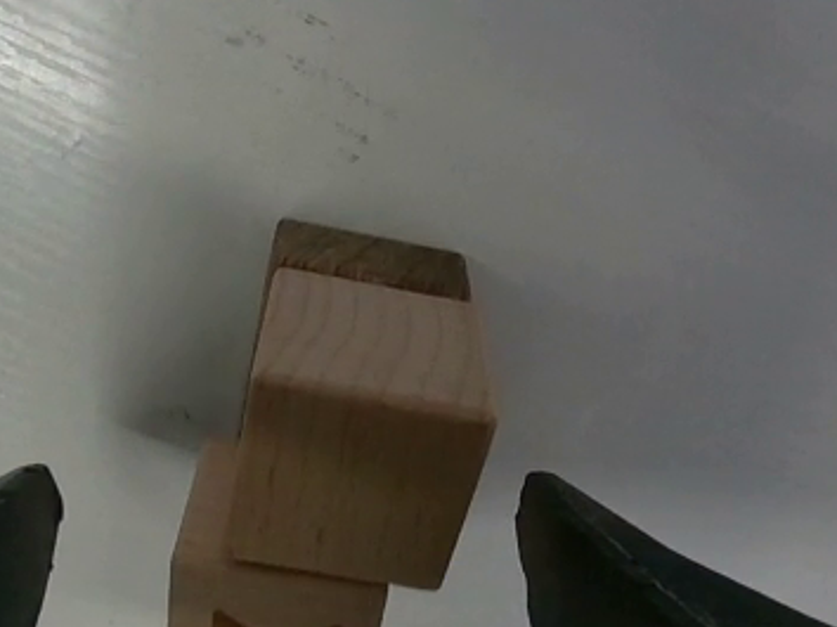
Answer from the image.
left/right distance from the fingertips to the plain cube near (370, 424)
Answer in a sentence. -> The lateral move that lines the hand up with the plain cube near (370, 424) is 1.2 centimetres right.
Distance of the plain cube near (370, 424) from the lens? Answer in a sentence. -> In camera coordinates, the plain cube near (370, 424) has a depth of 11.0 centimetres.
